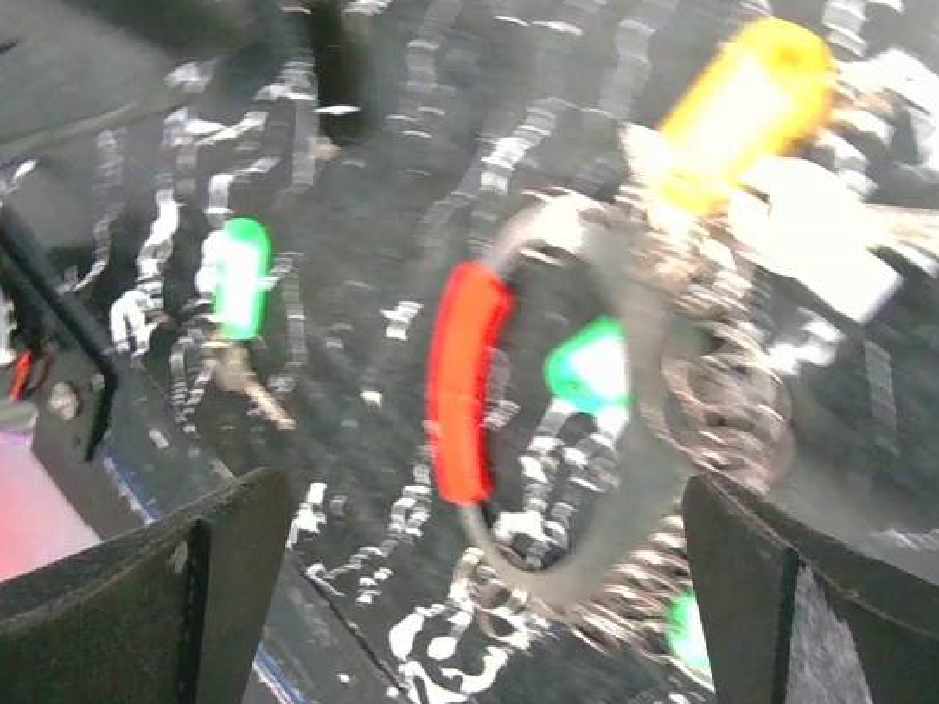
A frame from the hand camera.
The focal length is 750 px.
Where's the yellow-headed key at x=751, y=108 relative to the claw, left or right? right
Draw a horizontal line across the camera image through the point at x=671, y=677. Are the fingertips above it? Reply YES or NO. YES
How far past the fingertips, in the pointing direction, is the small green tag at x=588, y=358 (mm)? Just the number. 68
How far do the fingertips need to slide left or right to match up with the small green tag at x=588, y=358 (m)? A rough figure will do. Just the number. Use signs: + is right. 0.03
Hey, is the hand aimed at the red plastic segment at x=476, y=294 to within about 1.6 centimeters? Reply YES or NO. NO
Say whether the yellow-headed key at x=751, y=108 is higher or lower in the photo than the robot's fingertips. higher
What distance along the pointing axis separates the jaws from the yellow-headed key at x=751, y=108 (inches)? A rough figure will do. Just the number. 3
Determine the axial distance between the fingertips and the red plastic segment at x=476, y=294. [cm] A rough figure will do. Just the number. 9
